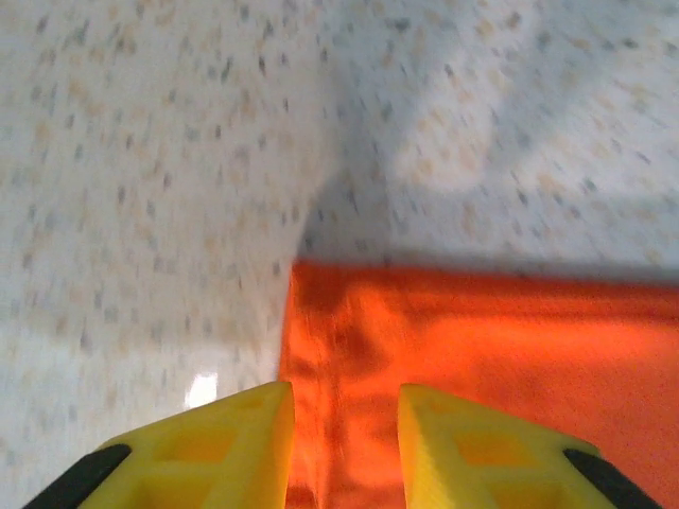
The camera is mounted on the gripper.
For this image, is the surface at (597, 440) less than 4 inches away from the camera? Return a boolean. false
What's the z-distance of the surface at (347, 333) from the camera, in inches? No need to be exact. 4
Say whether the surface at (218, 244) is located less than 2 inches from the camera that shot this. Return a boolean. false
